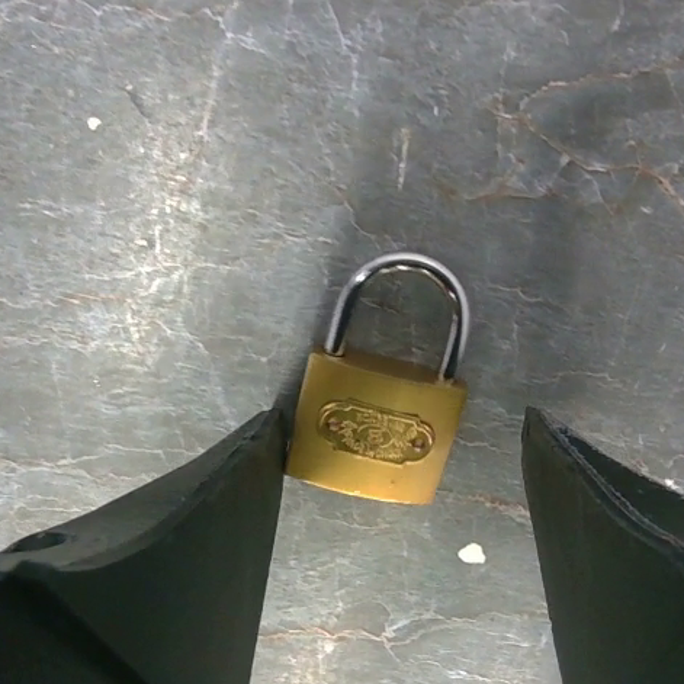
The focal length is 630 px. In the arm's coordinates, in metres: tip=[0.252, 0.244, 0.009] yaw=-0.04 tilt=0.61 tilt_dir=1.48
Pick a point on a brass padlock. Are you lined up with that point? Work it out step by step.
Brass padlock: pixel (379, 405)
Where the gripper would land, going straight down: (404, 422)
Gap right in the image: about -0.005 m
Gap up in the image: about 0.008 m
Image right, in the arm's axes = (cos(yaw), sin(yaw)) = (cos(-0.04), sin(-0.04)) = (0.999, -0.040)
Image up, in the arm's axes = (-sin(yaw), cos(yaw)) = (0.040, 0.999)
Move = gap right * image right + gap up * image up = -0.005 * (0.999, -0.040) + 0.008 * (0.040, 0.999) = (-0.005, 0.008) m
Target = tip + move = (0.252, 0.244) + (-0.005, 0.008) = (0.247, 0.252) m
Distance to move = sqrt((-0.005)^2 + 0.008^2) = 0.009 m
Lined up (within 0.02 m)? 0.009 < 0.02, so yes
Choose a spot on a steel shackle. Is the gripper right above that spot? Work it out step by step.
Steel shackle: pixel (392, 262)
Where the gripper would land, going straight down: (404, 422)
Gap right in the image: about -0.003 m
Gap up in the image: about 0.038 m
Image right, in the arm's axes = (cos(yaw), sin(yaw)) = (cos(-0.04), sin(-0.04)) = (0.999, -0.040)
Image up, in the arm's axes = (-sin(yaw), cos(yaw)) = (0.040, 0.999)
Move = gap right * image right + gap up * image up = -0.003 * (0.999, -0.040) + 0.038 * (0.040, 0.999) = (-0.001, 0.038) m
Target = tip + move = (0.252, 0.244) + (-0.001, 0.038) = (0.251, 0.282) m
Distance to move = sqrt((-0.001)^2 + 0.038^2) = 0.038 m
Lined up (within 0.02 m)? 0.038 >= 0.02, so no
